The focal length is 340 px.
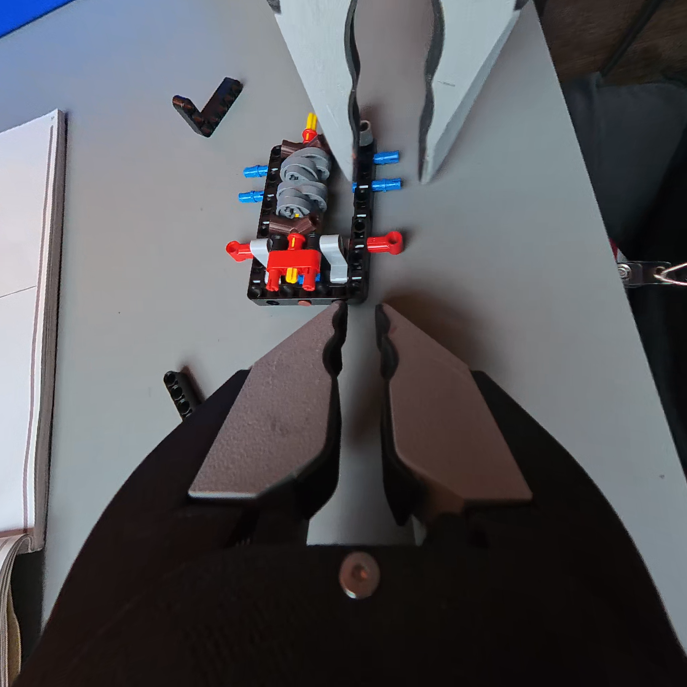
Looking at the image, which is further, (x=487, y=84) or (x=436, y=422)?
(x=487, y=84)

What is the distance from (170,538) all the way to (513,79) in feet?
0.74

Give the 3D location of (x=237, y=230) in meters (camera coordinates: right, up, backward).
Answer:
(-0.057, 0.061, -0.185)

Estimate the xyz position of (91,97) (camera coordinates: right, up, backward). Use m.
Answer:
(-0.173, 0.169, -0.243)

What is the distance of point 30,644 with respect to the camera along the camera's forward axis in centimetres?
16.3

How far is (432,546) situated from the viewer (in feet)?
0.18

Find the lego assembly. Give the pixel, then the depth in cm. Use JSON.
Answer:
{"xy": [313, 222], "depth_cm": 15.2}

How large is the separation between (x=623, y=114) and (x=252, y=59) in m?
0.28

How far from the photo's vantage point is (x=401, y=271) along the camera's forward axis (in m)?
0.16

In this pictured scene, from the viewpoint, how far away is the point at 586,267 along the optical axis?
0.441ft

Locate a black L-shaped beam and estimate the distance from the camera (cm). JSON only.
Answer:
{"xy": [210, 106], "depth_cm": 20.1}

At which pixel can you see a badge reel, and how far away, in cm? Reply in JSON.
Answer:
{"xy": [658, 272], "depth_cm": 15.1}

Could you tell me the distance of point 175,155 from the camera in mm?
210

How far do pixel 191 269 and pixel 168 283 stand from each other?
0.049 feet

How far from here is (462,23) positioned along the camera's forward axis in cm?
10.0

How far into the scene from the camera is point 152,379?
0.18m

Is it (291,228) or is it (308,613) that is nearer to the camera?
(308,613)

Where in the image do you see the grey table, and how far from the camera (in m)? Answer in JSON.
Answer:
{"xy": [133, 240], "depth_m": 0.203}

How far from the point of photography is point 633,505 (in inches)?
4.48

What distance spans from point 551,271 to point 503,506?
0.11 meters

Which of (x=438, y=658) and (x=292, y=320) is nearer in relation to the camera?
(x=438, y=658)

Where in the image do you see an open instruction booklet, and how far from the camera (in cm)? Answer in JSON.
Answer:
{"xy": [2, 283], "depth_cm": 21.5}
